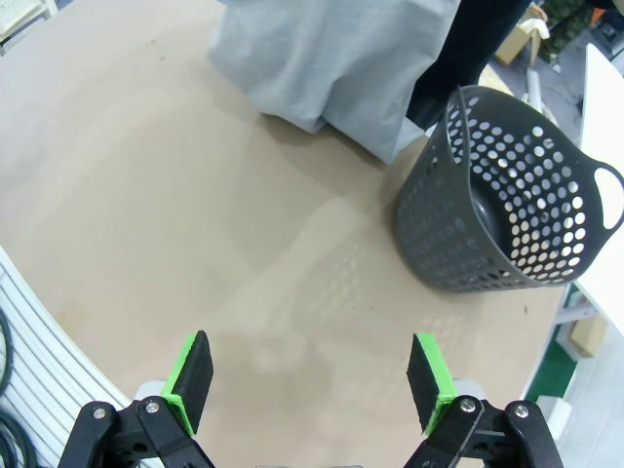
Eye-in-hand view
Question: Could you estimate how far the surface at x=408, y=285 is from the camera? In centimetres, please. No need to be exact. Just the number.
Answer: 48

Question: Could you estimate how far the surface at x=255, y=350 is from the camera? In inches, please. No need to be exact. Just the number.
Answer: 16

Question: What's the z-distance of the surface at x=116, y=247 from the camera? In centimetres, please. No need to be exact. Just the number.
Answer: 42

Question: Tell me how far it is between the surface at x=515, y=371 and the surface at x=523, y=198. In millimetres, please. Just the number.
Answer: 272

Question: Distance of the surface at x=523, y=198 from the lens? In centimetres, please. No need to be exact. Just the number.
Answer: 46

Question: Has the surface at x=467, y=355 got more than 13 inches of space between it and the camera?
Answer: Yes.

